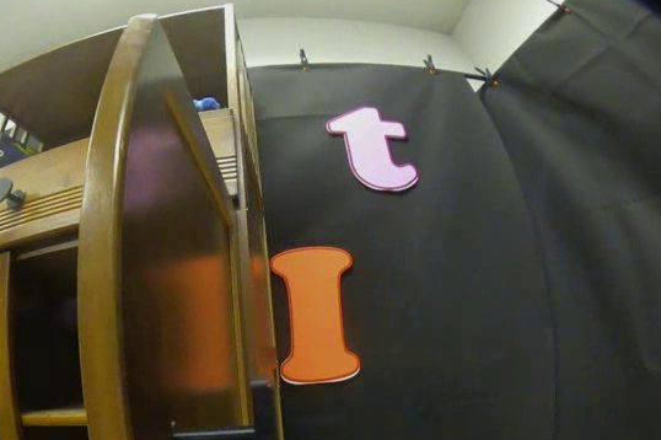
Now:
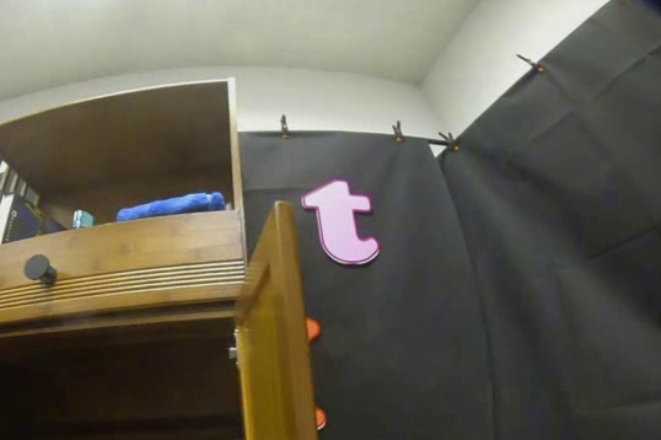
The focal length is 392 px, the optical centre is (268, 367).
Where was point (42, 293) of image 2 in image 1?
[10, 218]
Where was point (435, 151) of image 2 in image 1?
[473, 86]
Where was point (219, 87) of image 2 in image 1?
[215, 13]
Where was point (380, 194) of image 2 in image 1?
[415, 123]
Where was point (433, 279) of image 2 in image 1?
[481, 211]
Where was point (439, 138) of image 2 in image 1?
[476, 73]
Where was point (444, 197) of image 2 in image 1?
[487, 128]
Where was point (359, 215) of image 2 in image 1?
[392, 141]
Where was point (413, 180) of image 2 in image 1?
[451, 110]
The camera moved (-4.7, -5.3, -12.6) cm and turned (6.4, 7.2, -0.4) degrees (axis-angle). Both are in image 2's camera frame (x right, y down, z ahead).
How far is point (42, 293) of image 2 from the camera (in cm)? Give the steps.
Same point in image 1: (10, 218)
Lens distortion: too large to triangulate
Estimated depth ≈ 48.7 cm
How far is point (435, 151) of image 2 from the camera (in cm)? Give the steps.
Same point in image 1: (473, 86)
Lens distortion: too large to triangulate
Estimated depth ≈ 114.8 cm
